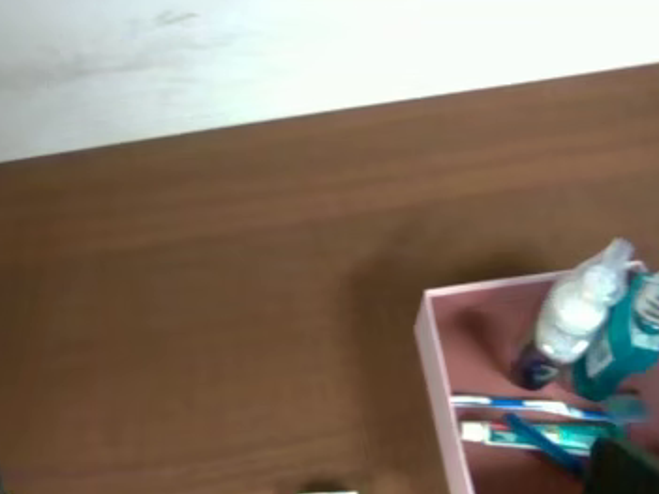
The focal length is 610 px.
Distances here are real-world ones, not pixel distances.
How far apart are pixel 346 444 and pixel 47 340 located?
0.330 metres

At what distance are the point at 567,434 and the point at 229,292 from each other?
355mm

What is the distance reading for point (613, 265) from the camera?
45.9 centimetres

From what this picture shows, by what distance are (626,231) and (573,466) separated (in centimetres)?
26.1

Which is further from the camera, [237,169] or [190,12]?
[237,169]

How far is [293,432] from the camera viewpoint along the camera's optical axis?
22.52 inches

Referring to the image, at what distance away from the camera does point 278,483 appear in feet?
1.808

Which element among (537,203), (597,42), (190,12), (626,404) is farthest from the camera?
(597,42)

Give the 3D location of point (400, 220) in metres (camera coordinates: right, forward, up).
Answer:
(0.078, 0.679, 0.029)

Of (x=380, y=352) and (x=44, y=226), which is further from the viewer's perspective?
(x=44, y=226)

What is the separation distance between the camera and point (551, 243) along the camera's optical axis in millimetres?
659

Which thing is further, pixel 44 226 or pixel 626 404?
pixel 44 226

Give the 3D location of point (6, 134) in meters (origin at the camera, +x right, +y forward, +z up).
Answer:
(-0.384, 0.706, 0.134)

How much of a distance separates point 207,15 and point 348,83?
18.8cm

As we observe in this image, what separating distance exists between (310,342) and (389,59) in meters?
0.334

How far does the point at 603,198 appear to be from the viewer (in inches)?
26.86

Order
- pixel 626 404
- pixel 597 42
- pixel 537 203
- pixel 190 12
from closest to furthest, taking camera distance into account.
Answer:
pixel 626 404, pixel 190 12, pixel 537 203, pixel 597 42

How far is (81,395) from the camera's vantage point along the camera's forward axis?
598 mm

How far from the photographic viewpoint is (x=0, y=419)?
1.930 ft

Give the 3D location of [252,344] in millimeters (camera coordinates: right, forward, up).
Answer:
(-79, 616, -99)

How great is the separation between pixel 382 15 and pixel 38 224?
453 millimetres

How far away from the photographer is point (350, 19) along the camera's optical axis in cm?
64.1

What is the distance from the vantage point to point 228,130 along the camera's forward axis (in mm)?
751
